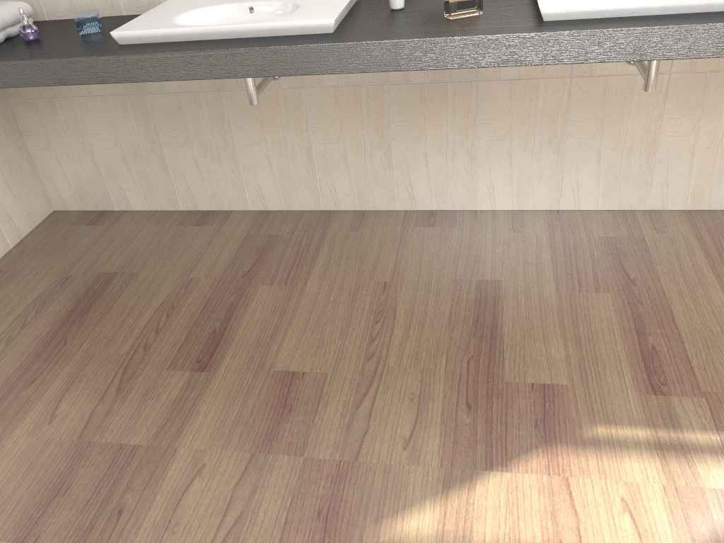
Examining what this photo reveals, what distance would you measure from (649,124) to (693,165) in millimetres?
228

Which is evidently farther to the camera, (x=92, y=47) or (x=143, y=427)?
(x=92, y=47)

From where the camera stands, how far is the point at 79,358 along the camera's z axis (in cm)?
190

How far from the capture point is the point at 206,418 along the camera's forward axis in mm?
1647

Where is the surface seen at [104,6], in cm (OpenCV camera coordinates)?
(-90, -92, 218)

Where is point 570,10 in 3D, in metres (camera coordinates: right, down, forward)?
(0.53, -0.66, 1.58)

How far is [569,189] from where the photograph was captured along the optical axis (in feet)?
7.51

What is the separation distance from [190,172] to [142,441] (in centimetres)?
124

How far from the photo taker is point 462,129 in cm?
222

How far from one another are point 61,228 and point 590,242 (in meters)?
2.08

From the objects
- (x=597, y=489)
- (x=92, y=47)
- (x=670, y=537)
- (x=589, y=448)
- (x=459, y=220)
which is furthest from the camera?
(x=459, y=220)

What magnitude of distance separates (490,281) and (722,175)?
92 cm

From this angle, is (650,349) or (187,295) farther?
(187,295)

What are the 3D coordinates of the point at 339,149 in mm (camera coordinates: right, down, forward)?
(-86, -457, 2349)

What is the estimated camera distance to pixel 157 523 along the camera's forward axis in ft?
4.60

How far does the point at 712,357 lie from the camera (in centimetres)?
166

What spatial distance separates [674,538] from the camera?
1.26m

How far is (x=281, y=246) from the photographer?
232 cm

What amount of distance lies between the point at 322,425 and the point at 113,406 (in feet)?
1.95

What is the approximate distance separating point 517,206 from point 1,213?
199 centimetres

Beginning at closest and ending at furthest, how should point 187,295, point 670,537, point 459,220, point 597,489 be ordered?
point 670,537
point 597,489
point 187,295
point 459,220

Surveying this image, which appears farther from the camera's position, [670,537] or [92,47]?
[92,47]

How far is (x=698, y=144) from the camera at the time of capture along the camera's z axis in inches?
83.4
